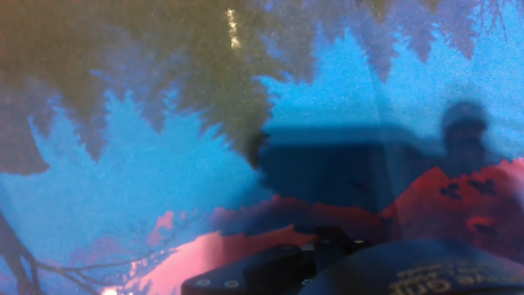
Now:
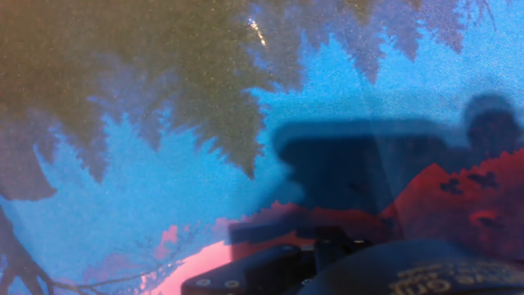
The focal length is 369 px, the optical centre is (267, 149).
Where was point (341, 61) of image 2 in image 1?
[355, 57]
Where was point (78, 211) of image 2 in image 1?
[70, 188]
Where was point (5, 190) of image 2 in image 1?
out of view
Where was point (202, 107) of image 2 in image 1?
[210, 91]
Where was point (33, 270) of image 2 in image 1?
[16, 248]
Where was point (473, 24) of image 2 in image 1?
[485, 32]
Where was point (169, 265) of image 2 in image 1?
[162, 252]
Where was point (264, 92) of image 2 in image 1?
[274, 81]
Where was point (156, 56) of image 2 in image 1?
[168, 34]
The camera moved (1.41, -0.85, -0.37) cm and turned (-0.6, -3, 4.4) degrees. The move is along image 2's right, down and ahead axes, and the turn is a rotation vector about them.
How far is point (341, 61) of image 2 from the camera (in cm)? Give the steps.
Same point in image 1: (355, 57)
Lens distortion: small
Without the rotation = (355, 57) rotated by (0.6, 3, -4.4) degrees = (368, 44)
Parallax in x = 368 - 341 = 27 px
Pixels from centre = 368 - 267 = 101 px
Depth = (focal length × move right - pixels from centre × move ahead) / parallax = (369 × 1.41 - 101 × (-0.37)) / 27 = (520.29 - (-37.37)) / 27 = 557.66 / 27 = 20.7 cm
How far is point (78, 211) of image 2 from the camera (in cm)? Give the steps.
Same point in image 1: (70, 188)
Lens distortion: small
Without the rotation = (70, 188) rotated by (0.6, 3, -4.4) degrees = (98, 197)
Parallax in x = 98 - 78 = 20 px
Pixels from centre = 98 - 267 = -169 px
Depth = (focal length × move right - pixels from centre × move ahead) / parallax = (369 × 1.41 - (-169) × (-0.37)) / 20 = (520.29 - 62.53) / 20 = 457.76 / 20 = 22.9 cm
